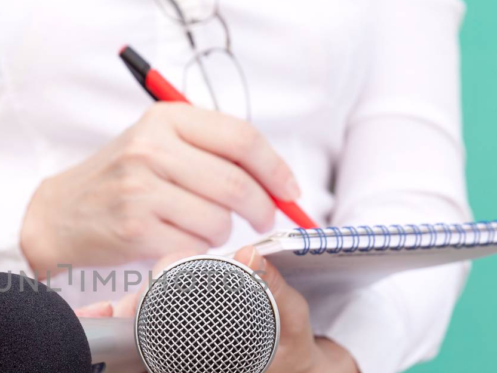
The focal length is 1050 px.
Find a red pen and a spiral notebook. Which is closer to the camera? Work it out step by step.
Red pen: at (172, 93), depth ~ 63.2 cm
Spiral notebook: at (386, 250), depth ~ 47.4 cm
Compare the depths: 47.4 < 63.2
Closer: spiral notebook
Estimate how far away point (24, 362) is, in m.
0.385
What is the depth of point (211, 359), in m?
0.421
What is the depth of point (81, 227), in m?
0.597
